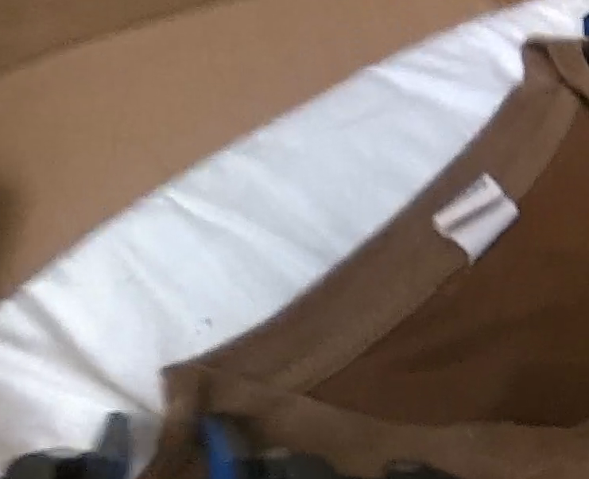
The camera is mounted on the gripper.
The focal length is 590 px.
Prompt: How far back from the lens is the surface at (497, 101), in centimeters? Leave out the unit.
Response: 20.1

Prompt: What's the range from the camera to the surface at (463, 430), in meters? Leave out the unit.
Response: 0.153

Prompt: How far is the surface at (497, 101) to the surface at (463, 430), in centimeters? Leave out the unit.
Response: 11.2

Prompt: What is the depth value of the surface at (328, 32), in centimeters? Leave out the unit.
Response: 25.3

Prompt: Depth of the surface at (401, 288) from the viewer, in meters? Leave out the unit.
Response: 0.171

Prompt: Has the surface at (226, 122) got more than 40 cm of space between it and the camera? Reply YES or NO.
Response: NO

